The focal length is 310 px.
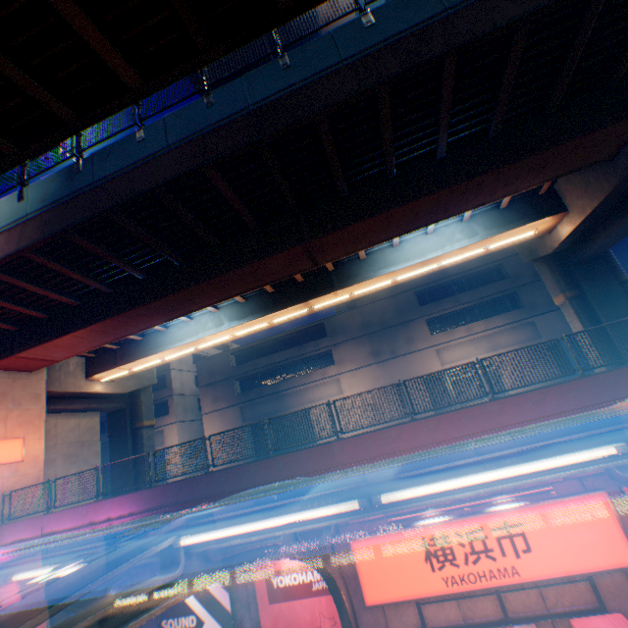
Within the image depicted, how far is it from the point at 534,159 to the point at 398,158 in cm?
428

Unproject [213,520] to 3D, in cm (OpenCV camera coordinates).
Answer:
(-120, 246, 375)

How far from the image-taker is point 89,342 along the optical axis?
14.8m

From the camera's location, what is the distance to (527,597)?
792cm

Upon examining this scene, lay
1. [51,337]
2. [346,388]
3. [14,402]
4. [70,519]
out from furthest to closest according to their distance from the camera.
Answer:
1. [346,388]
2. [14,402]
3. [51,337]
4. [70,519]

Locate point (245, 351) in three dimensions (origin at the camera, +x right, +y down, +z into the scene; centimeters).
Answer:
(-781, 432, 3594)

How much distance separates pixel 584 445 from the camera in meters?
2.98

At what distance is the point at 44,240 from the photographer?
1016cm

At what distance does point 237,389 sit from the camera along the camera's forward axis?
3434 cm

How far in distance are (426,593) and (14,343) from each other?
1858cm

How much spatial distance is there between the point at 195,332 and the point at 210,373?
1859cm

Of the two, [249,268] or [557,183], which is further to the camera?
[557,183]

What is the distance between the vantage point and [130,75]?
6516mm

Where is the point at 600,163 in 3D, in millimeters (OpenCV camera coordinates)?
(10362, -5456, 11375)

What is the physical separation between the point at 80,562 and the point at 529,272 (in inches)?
1366

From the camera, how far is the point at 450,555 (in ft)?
27.3

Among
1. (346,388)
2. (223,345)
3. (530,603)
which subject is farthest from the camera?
(223,345)

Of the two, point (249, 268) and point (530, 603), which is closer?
point (530, 603)

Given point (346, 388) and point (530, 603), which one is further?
point (346, 388)

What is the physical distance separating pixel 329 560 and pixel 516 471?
6783 millimetres

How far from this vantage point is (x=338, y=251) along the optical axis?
41.3 feet

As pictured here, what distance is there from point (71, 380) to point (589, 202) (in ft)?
90.7

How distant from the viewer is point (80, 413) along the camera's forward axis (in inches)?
831
